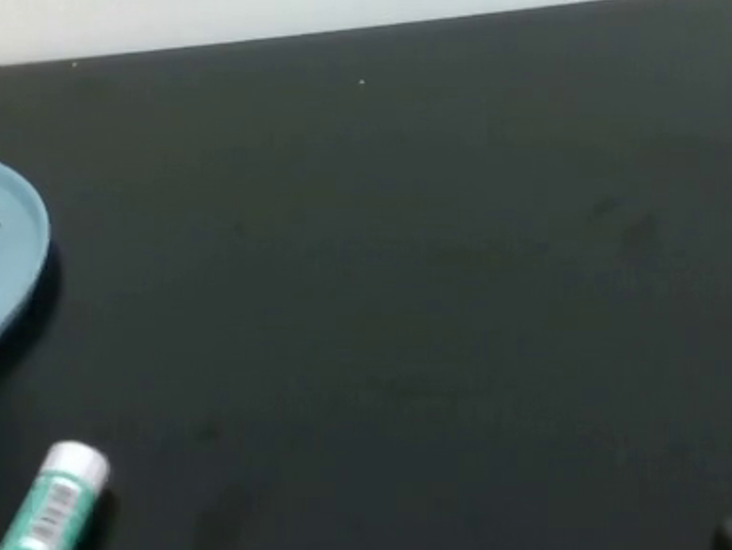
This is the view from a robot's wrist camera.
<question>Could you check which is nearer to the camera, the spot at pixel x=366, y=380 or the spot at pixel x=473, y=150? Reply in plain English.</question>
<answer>Measured from the camera, the closer of the spot at pixel x=366, y=380 and the spot at pixel x=473, y=150 is the spot at pixel x=366, y=380.</answer>
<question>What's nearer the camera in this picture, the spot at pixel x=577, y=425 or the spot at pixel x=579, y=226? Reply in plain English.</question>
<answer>Of the two, the spot at pixel x=577, y=425 and the spot at pixel x=579, y=226, the one nearest the camera is the spot at pixel x=577, y=425.</answer>
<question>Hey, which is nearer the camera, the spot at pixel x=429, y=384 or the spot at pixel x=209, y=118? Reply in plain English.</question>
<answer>From the camera's viewpoint, the closer of the spot at pixel x=429, y=384 and the spot at pixel x=209, y=118 is the spot at pixel x=429, y=384.</answer>
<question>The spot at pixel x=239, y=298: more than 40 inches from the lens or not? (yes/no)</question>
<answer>no</answer>
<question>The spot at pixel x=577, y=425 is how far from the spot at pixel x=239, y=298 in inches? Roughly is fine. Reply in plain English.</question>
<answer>distance from the spot at pixel x=239, y=298 to the spot at pixel x=577, y=425 is roughly 5 inches</answer>
